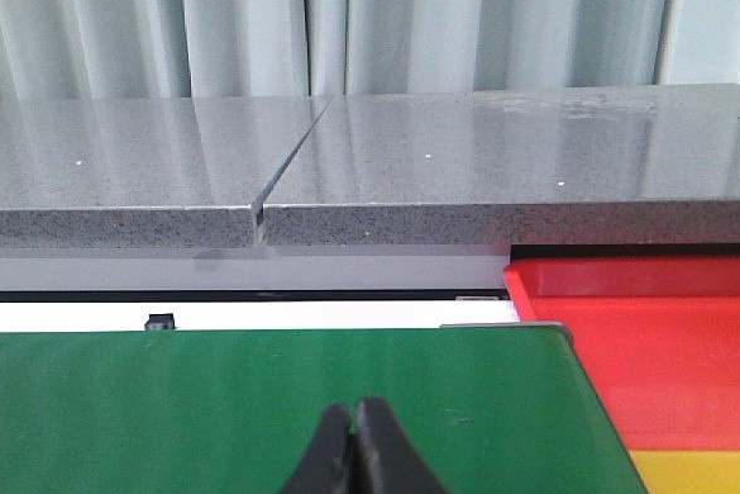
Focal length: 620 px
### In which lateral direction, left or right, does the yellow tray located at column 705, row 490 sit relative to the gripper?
Right

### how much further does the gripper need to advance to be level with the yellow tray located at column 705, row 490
~17.7 cm

